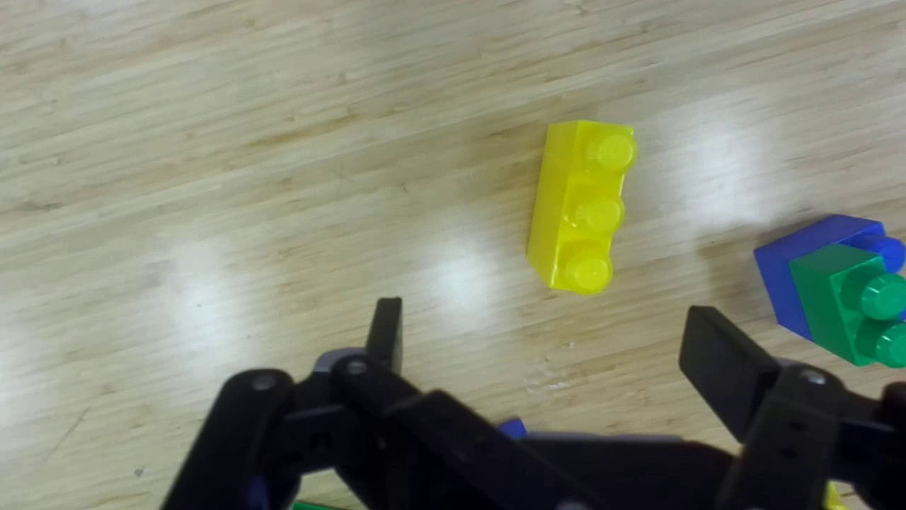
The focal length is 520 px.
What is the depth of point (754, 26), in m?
0.341
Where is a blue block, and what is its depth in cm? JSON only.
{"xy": [851, 231], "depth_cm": 33.7}
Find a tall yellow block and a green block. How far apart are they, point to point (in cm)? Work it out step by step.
Tall yellow block: pixel (589, 149), depth ≈ 27.1 cm
Green block: pixel (851, 292), depth ≈ 29.6 cm
Gap across the image ≈ 17.3 cm
Depth gap = 29.6 - 27.1 = 2.5 cm
Total distance = sqrt(gap across the image^2 + depth gap^2) = sqrt(17.3^2 + 2.5^2) = 17.5 cm
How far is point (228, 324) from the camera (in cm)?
38.6
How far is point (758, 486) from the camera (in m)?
0.074
